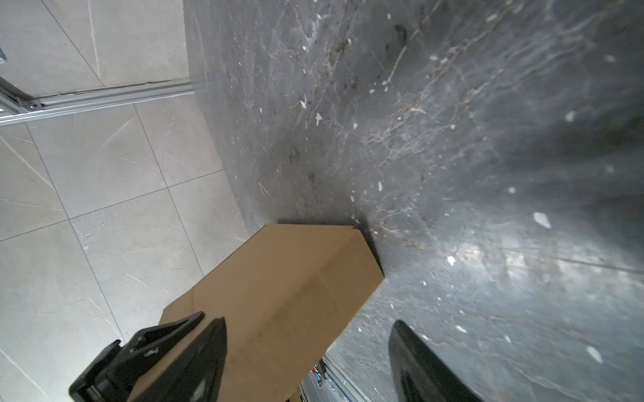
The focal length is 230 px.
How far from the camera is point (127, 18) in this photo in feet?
1.577

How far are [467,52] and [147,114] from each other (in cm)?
87.9

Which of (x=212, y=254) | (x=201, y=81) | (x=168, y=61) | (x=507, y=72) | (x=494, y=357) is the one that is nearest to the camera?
(x=507, y=72)

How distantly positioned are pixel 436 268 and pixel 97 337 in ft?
2.923

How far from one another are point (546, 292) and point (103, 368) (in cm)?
32.6

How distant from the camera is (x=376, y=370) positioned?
273 mm

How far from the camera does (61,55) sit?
512 mm

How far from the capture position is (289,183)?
0.306 meters

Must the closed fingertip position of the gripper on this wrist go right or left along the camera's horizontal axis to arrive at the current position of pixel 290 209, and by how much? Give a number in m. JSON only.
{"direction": "left", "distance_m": 0.025}

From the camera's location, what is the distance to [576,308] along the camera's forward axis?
0.093 meters

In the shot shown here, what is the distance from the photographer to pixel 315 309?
174 millimetres

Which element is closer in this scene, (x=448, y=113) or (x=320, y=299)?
(x=448, y=113)

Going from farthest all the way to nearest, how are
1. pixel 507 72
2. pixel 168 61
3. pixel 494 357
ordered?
pixel 168 61, pixel 494 357, pixel 507 72

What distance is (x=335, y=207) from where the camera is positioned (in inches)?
8.88

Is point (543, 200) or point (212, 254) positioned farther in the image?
point (212, 254)

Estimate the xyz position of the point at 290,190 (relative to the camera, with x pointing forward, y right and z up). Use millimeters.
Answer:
(310, -24, 15)

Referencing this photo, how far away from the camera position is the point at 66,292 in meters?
0.612

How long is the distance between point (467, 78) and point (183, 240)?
818 mm

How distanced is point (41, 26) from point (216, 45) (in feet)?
1.268

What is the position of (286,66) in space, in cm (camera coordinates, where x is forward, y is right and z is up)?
(21.3, -2.0, 12.0)

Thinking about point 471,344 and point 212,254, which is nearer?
point 471,344

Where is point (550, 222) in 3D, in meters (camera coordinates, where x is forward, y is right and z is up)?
(0.090, 0.097, -0.008)

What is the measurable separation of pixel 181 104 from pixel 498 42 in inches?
34.72

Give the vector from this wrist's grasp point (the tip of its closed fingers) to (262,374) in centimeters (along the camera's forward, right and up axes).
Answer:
(5.8, -3.0, -5.9)

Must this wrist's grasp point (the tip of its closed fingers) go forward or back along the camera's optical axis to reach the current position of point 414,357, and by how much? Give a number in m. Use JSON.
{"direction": "back", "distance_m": 0.024}

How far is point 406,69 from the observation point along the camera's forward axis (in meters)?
0.119

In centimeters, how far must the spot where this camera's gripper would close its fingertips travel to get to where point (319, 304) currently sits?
8.5
